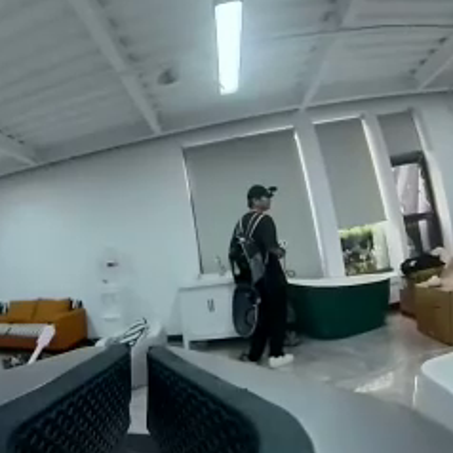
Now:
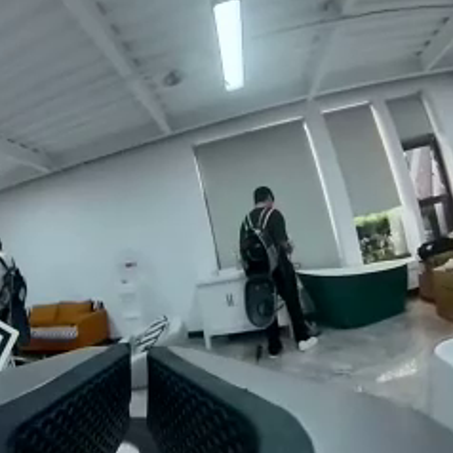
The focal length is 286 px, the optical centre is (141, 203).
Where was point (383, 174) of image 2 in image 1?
[370, 188]
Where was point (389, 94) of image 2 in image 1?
[381, 109]
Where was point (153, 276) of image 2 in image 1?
[134, 278]
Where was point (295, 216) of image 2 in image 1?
[287, 222]
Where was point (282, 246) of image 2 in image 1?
[272, 252]
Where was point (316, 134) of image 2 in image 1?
[306, 144]
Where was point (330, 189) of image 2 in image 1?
[316, 200]
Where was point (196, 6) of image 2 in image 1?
[197, 5]
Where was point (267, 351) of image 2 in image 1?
[248, 358]
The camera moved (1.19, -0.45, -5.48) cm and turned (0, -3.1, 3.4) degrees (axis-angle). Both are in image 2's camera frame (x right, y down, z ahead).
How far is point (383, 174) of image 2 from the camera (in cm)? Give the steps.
In image 1: (370, 188)
Lens distortion: too large to triangulate
Depth by eye ≈ 301.7 cm
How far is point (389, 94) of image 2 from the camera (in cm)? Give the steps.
In image 1: (381, 109)
Lens distortion: too large to triangulate
Depth by eye ≈ 301.0 cm
